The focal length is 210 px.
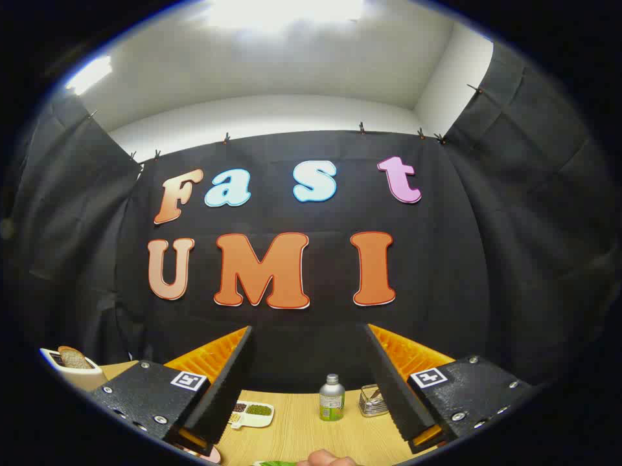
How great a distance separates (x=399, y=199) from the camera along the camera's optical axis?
3.209ft

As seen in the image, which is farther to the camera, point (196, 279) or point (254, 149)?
point (254, 149)

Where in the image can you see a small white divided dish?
[253,413]

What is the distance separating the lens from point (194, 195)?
3.354 ft

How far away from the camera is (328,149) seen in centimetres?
117.1

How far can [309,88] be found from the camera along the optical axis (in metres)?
2.335

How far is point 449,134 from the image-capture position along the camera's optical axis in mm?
1208

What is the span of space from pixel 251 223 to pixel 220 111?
231.9 cm

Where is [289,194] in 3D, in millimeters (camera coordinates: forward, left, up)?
(970, 100, 206)

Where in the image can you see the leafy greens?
(276, 463)

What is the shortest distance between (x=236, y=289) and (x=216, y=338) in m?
0.252

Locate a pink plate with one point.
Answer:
(214,455)

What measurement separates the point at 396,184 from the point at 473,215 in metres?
0.490

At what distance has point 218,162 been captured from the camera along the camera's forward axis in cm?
113.3

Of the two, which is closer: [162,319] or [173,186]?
[162,319]

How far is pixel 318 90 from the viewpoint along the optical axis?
2396 millimetres

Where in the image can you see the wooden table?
(304, 434)

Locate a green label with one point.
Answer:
(331, 403)

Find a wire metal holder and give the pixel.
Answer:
(372, 402)

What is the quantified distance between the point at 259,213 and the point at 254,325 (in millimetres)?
542

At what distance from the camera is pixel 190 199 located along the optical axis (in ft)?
3.324

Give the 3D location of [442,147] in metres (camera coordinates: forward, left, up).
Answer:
(1.256, -0.988, 0.747)

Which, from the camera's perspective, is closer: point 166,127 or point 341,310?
point 341,310
